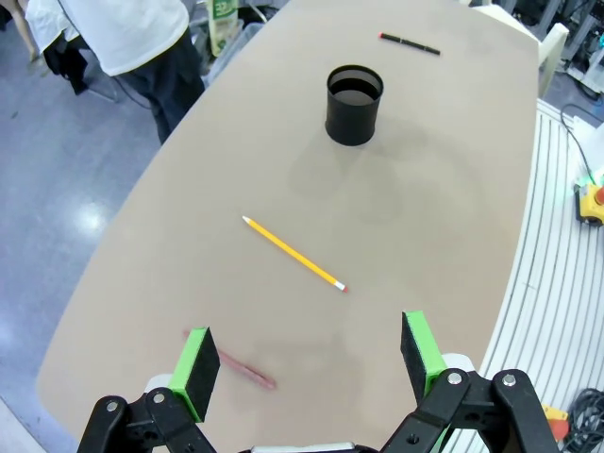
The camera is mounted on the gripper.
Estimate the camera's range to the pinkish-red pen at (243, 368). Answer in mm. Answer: about 422 millimeters
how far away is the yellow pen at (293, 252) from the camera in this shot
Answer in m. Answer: about 0.476 meters
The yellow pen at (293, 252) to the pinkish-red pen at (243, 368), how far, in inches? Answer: about 6.8 inches
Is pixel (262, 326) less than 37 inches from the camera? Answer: yes
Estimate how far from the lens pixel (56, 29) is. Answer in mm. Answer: about 1386 millimeters
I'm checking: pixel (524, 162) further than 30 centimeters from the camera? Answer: yes
